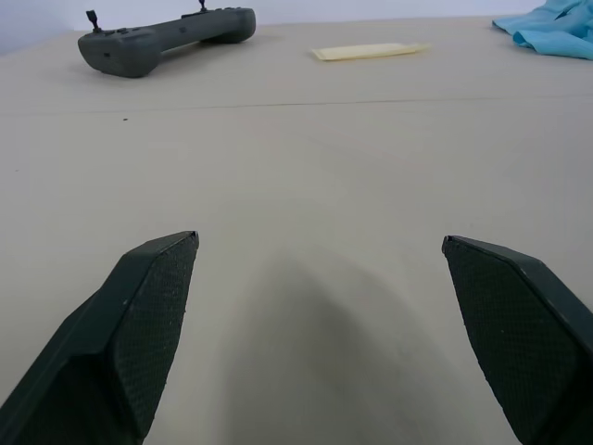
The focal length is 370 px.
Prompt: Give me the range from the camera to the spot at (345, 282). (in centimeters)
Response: approx. 13.5 centimeters

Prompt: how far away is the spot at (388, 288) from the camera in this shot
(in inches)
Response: approx. 5.2 inches

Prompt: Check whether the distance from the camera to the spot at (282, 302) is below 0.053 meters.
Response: no

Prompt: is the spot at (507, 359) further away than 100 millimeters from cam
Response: no

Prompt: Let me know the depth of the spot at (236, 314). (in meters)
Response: approx. 0.124 meters

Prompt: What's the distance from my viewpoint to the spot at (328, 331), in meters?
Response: approx. 0.119 meters

